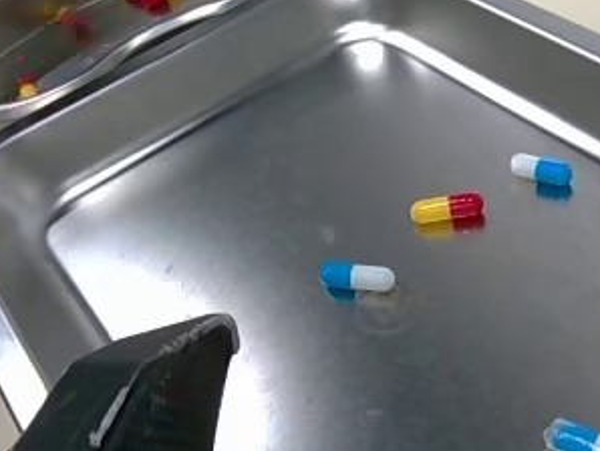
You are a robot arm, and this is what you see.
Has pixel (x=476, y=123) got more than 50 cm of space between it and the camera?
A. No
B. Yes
A. No
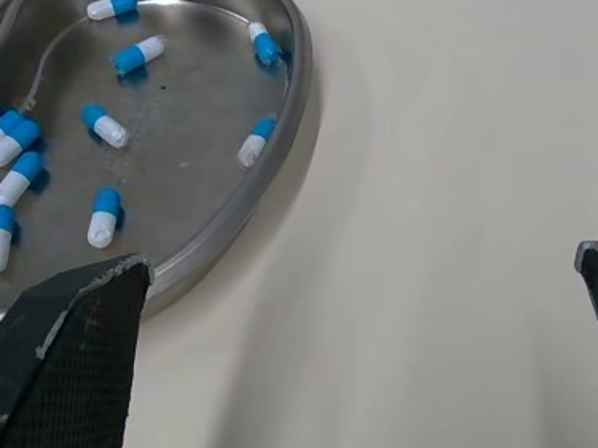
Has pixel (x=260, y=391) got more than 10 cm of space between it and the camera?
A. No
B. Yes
B. Yes
